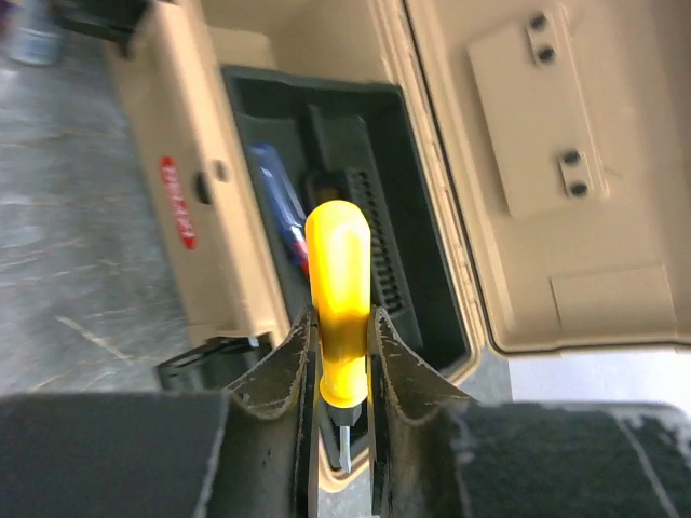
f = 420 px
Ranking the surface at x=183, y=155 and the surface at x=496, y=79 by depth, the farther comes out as the surface at x=496, y=79.
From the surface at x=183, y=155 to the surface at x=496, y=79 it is 29 centimeters.
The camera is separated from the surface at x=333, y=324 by 13 centimeters.
